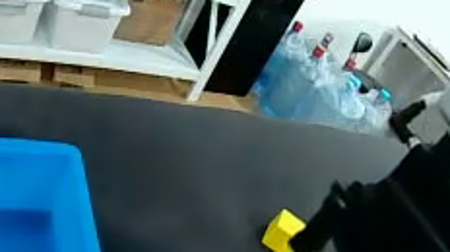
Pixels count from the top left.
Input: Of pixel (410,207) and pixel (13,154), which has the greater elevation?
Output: pixel (410,207)
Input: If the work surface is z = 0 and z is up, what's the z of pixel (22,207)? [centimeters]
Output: 0.0 cm
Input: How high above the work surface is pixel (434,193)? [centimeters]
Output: 19.5 cm
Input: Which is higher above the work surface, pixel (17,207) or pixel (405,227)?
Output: pixel (405,227)
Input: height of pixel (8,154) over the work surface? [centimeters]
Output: 5.9 cm
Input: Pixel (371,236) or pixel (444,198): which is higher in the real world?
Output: pixel (444,198)
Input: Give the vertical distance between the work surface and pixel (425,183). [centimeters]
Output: 19.4 cm
